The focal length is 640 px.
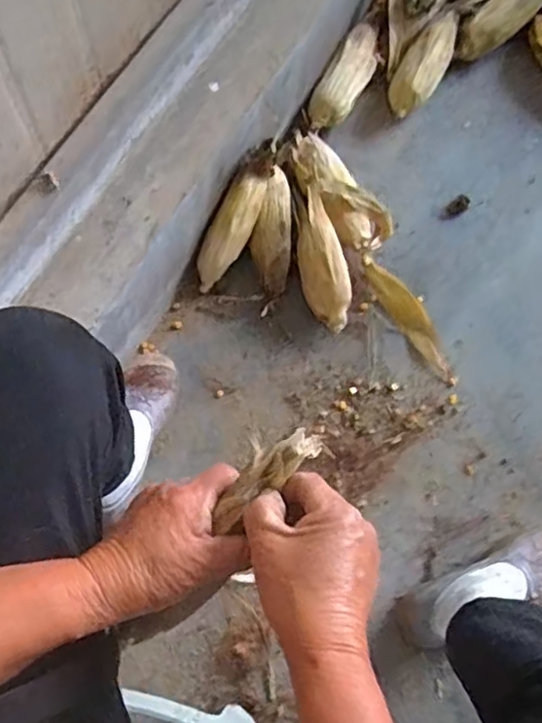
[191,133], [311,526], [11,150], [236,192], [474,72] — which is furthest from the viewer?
[474,72]

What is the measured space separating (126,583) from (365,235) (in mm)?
627

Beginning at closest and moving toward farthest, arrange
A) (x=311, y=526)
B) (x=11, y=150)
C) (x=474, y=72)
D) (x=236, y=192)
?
(x=311, y=526) < (x=11, y=150) < (x=236, y=192) < (x=474, y=72)

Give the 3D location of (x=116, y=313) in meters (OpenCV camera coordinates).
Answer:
(-0.177, -0.054, 0.731)

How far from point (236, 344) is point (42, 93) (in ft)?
1.292

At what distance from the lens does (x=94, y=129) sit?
0.643 metres

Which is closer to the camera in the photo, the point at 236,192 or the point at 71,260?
the point at 71,260

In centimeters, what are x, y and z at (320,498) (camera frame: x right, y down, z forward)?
(2.8, 7.9, 36.8)

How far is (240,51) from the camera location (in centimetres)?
75.4

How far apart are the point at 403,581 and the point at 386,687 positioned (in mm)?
126

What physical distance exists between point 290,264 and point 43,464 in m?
0.548

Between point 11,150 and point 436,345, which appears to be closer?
point 11,150

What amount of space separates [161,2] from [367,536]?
579 millimetres

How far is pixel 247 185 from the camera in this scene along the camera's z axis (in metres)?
0.834

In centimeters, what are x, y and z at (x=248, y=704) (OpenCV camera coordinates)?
(-2.6, 40.5, 74.3)

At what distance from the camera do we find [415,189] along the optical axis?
94.4 cm

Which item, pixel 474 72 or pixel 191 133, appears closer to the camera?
pixel 191 133

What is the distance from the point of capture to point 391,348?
2.894 feet

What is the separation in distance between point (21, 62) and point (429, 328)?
1.926ft

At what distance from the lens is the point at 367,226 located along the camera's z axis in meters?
0.873

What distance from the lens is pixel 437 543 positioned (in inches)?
32.15

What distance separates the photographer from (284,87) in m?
0.805

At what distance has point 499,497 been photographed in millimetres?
835
